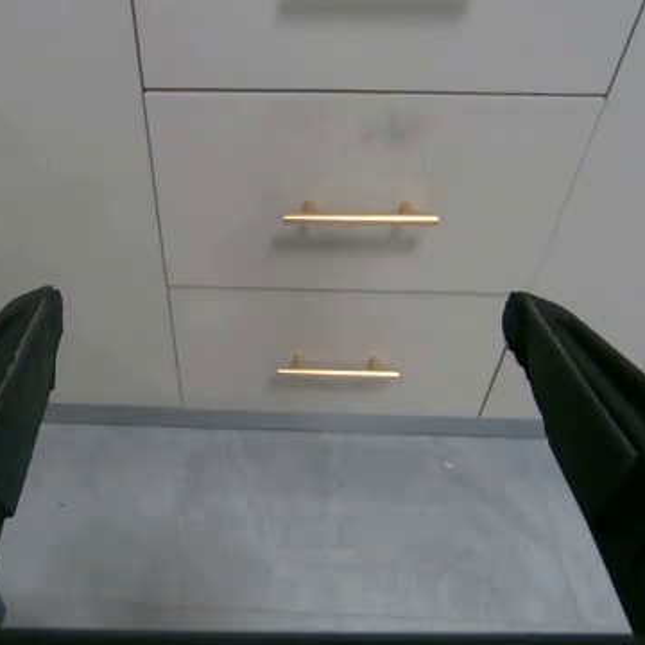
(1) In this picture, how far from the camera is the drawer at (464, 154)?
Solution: 50.1 centimetres.
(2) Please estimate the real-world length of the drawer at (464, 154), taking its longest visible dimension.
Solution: 36.8 centimetres.
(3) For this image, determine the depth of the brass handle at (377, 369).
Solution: 68.1 centimetres.
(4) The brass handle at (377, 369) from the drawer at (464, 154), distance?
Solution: 27.1 centimetres.
